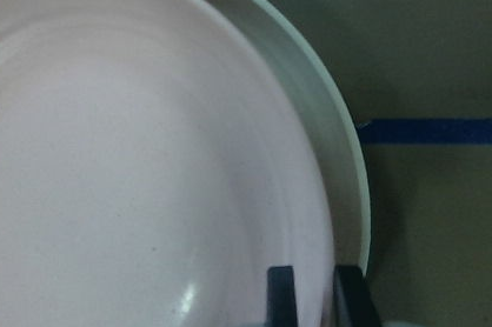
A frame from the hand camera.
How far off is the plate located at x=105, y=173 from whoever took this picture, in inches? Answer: 8.3 inches from the camera.
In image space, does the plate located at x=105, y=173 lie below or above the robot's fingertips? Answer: In the image, the plate located at x=105, y=173 is above the robot's fingertips.
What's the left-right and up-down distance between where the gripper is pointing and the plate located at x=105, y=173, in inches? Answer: Adjust 3.0 inches left and 1.0 inches up.
